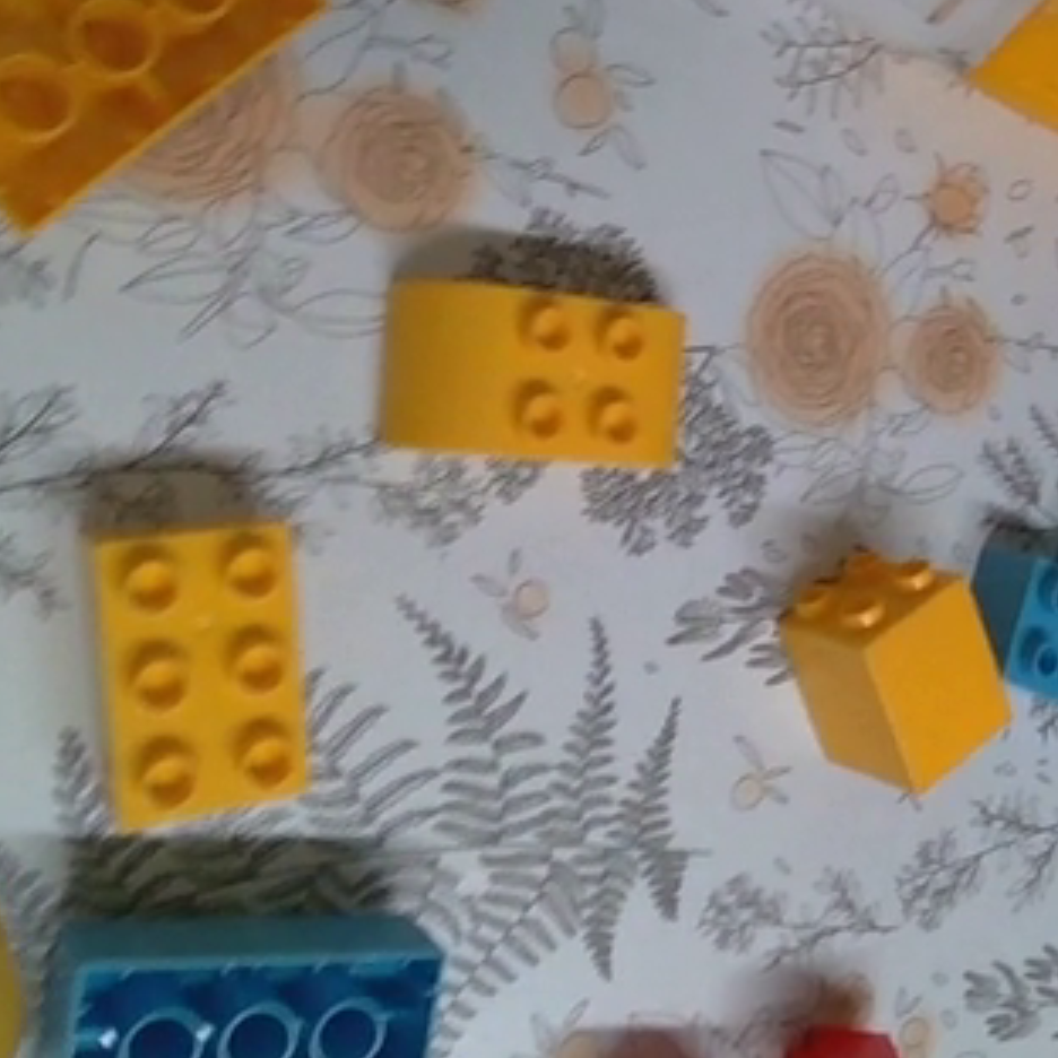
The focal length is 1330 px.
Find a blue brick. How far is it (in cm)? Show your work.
Position in the image: (191, 1029)
Endpoints: (45, 1039), (430, 1009)
Span in pixels = sqrt((430 - 45)^2 + (1039 - 1009)^2) = 386 px
Actual span ≈ 6.4 cm
Distance = focal length * actual span / span in pixels = 1330 * 6.4 / 386 = 22.1 cm
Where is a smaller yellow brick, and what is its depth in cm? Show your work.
Position in the image: (198, 608)
Endpoints: (189, 533), (214, 810)
Span in pixels = sqrt((214 - 189)^2 + (810 - 533)^2) = 278 px
Actual span ≈ 4.7 cm
Distance = focal length * actual span / span in pixels = 1330 * 4.7 / 278 = 22.5 cm
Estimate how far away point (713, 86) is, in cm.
28.7
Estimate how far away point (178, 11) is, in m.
0.21
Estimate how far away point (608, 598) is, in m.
0.28
